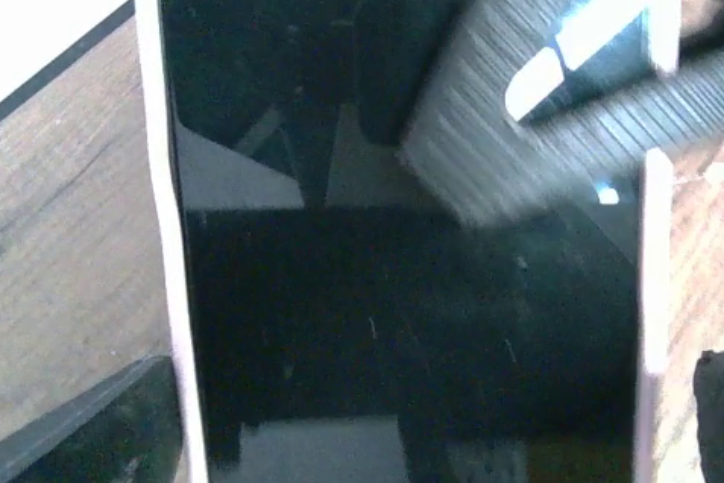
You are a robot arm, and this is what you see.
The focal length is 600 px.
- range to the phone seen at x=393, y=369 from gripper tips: 1cm
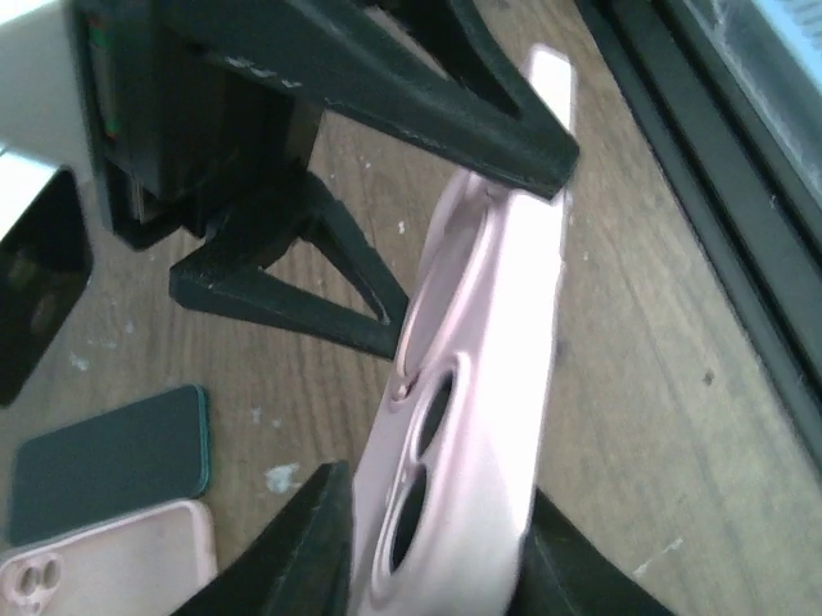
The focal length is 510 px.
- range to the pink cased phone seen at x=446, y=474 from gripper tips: 3cm
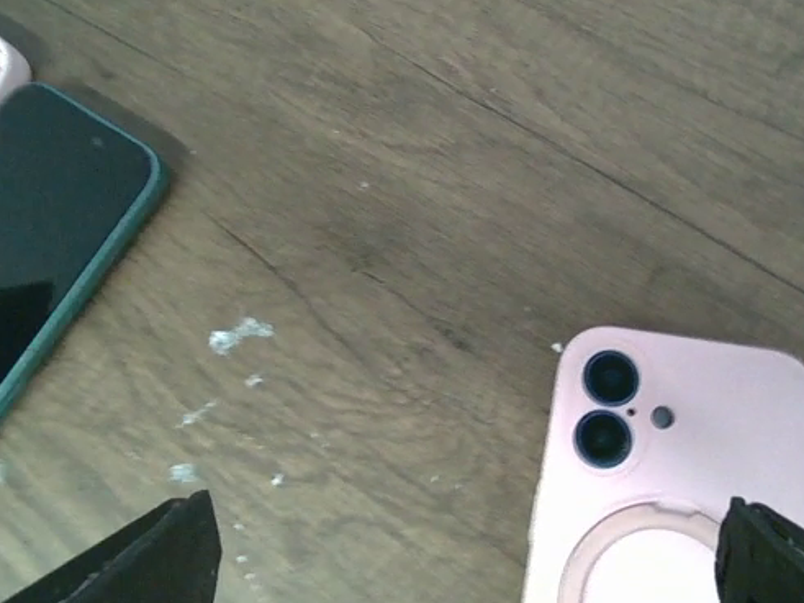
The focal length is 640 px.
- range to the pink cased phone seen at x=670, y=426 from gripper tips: 11cm
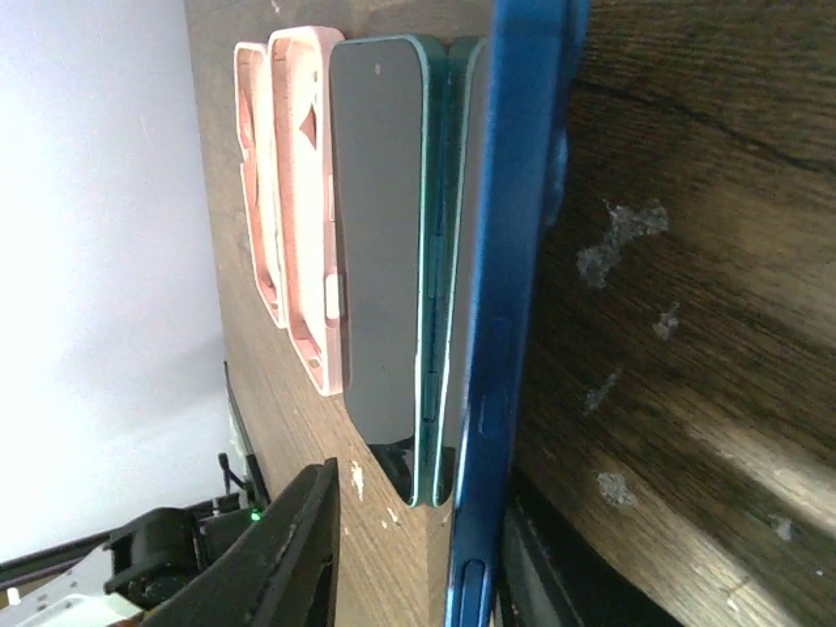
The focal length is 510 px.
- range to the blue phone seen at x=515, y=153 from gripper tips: 6cm
